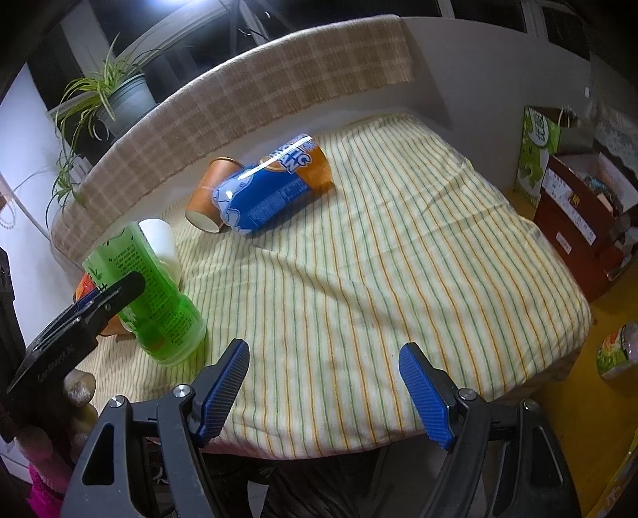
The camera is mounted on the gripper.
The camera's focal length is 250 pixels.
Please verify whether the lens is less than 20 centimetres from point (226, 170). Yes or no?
No
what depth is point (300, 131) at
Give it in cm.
Depth: 36.4 centimetres.
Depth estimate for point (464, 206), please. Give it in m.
It's roughly 0.197 metres from the lens.
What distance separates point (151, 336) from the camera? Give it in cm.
About 15.7 centimetres.
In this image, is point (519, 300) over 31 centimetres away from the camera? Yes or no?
No
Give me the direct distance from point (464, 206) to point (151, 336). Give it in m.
~0.296 metres
